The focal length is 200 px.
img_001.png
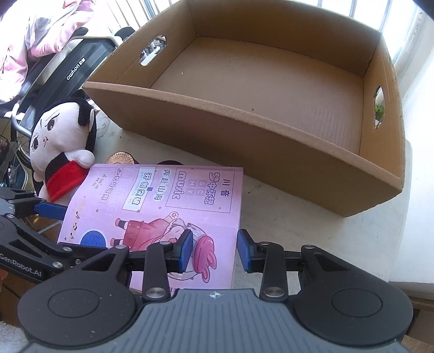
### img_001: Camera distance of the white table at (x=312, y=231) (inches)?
8.4in

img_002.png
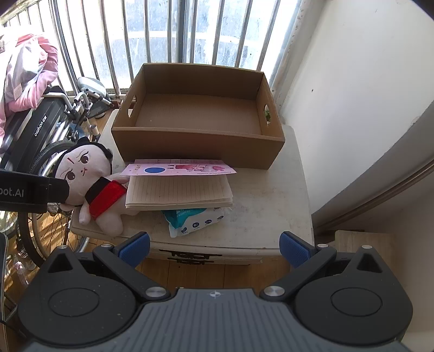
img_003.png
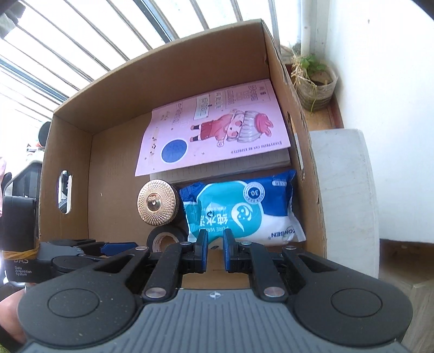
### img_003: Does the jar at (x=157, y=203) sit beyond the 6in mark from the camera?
yes

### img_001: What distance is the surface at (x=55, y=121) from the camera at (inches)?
8.6in

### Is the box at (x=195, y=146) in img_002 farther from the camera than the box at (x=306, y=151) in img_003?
yes

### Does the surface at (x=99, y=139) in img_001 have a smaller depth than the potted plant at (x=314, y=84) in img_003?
yes

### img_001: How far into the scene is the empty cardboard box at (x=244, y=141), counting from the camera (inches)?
6.7in

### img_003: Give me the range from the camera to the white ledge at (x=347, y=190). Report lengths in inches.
8.5in

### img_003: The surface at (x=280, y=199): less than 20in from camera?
yes

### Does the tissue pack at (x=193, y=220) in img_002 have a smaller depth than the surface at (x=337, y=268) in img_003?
no

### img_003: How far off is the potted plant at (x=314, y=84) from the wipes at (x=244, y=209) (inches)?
28.0in

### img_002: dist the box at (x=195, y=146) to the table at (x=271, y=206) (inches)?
8.6in

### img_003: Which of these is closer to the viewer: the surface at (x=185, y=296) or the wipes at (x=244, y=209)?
the surface at (x=185, y=296)

